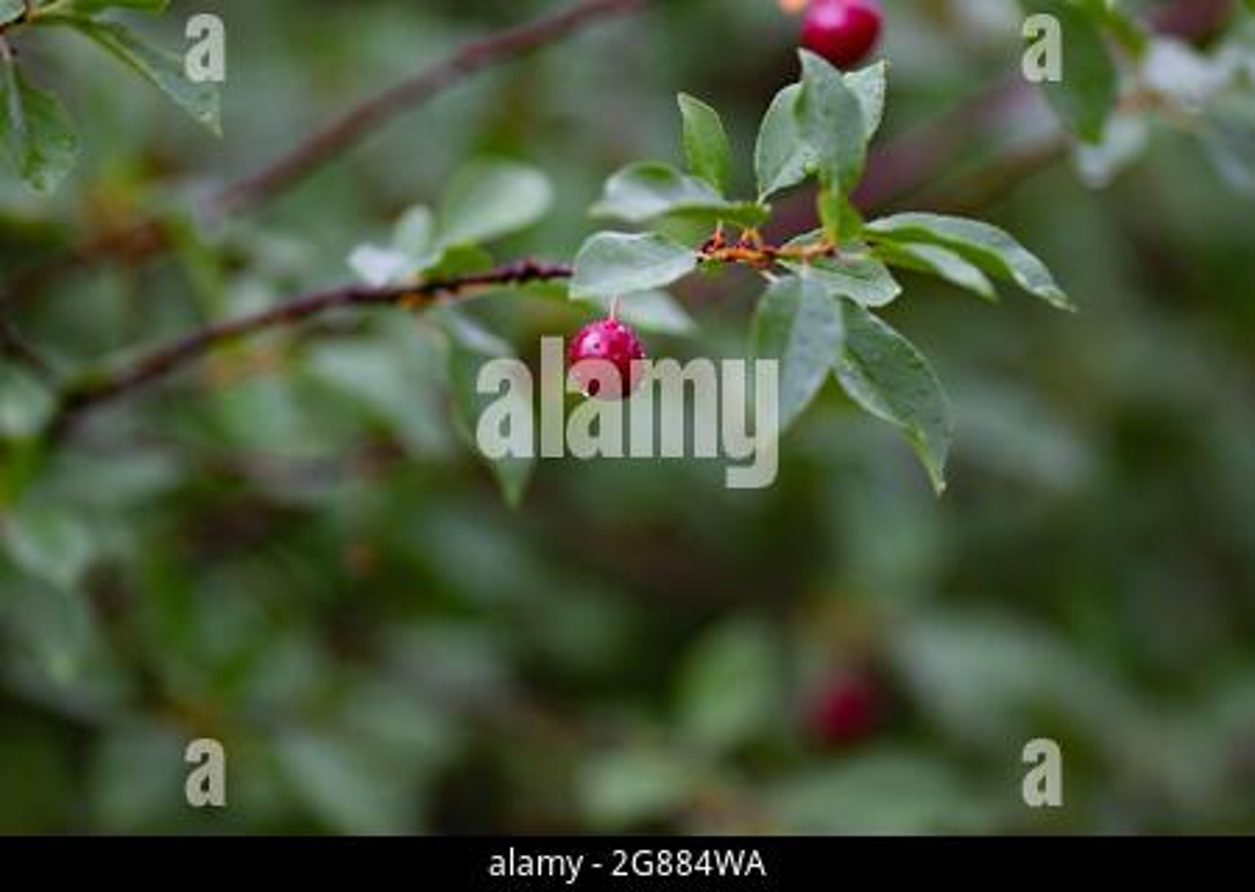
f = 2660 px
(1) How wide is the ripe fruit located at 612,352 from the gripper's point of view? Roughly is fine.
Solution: 1 centimetre
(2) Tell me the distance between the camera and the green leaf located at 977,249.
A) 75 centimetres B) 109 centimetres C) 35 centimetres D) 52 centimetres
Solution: C
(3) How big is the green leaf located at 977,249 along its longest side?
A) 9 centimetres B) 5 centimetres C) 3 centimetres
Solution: C
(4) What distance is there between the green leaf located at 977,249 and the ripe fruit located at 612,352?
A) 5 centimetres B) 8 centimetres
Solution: A
